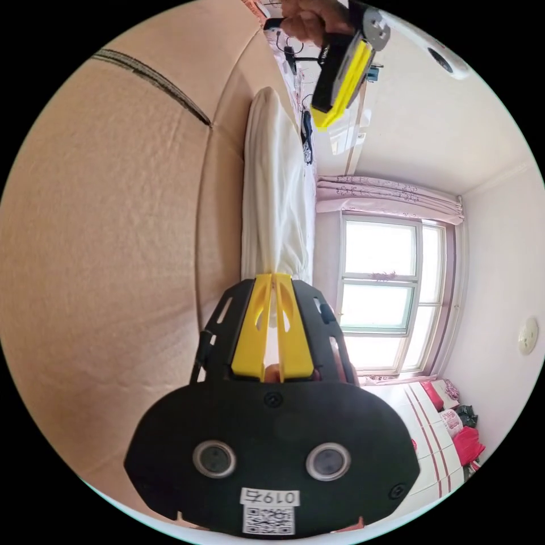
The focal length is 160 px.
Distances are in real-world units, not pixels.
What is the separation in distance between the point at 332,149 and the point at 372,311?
128.92 inches

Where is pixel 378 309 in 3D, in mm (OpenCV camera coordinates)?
(2327, 706, 3119)

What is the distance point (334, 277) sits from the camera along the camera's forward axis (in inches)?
126.52

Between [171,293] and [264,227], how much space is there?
0.157m

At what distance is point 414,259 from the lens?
274.5 centimetres

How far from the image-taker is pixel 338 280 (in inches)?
125.48

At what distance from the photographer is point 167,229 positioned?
12.2cm

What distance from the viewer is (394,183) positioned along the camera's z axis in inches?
90.05

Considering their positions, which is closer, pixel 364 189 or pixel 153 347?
pixel 153 347

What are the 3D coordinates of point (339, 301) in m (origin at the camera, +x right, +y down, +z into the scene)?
(1.382, 0.511, 3.209)

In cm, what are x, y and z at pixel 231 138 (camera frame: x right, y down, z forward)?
(-6.7, -21.5, 18.9)

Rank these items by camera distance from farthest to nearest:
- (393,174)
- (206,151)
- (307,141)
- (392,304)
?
(392,304) → (393,174) → (307,141) → (206,151)

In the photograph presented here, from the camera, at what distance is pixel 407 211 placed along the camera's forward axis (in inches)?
92.54

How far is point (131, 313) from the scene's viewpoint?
9.2cm

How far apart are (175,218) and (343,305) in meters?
3.644

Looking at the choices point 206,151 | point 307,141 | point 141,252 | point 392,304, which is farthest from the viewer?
point 392,304

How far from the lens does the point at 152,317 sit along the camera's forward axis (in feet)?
0.365

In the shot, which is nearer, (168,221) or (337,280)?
(168,221)

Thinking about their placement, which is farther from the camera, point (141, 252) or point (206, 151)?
point (206, 151)

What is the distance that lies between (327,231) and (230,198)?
10.578 feet

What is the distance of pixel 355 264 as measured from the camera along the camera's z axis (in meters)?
3.135

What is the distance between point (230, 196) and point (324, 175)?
3.179 meters

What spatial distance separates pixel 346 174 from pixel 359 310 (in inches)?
111.15
